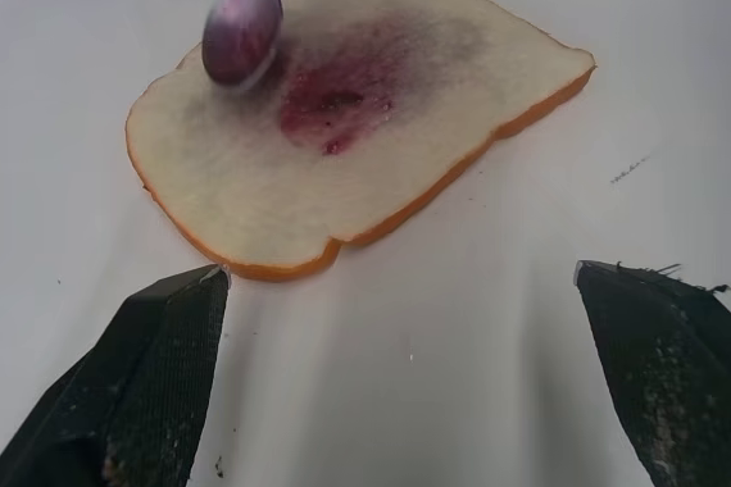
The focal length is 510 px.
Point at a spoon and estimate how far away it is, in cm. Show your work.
Pixel: (239, 33)
Edge pixels: (215, 2), (282, 13)
Size in the image = √((282 − 215)² + (13 − 2)²) = 68 px
Actual size ≈ 2.3 cm
Distance from the camera = focal length × actual size ÷ size in the image = 510 × 2.3 ÷ 68 = 17.2 cm
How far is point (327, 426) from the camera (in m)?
0.125
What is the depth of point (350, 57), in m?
0.170
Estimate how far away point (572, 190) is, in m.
0.148
